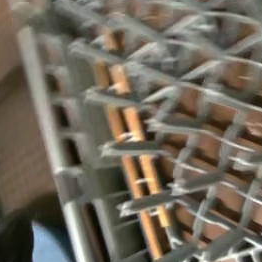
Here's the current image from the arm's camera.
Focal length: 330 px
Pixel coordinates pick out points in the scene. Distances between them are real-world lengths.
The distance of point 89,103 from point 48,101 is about 53mm.
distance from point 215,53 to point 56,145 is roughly 174mm
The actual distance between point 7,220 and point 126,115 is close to 271mm.
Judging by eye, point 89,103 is 367mm from the camera.
